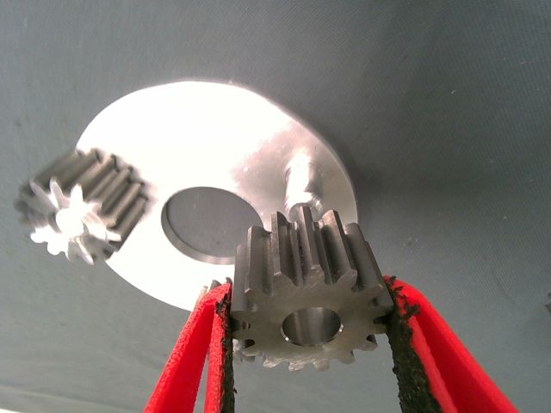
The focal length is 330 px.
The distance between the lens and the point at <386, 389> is 24.1 cm.
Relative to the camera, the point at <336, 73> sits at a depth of 12.1 cm.
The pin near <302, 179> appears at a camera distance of 13.1 cm.
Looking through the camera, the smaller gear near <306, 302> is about 7.9 cm away.
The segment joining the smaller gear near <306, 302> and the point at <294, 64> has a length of 8.5 cm.
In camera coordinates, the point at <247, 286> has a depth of 7.6 cm.
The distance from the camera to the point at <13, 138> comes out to 14.6 cm.
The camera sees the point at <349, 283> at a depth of 7.6 cm.
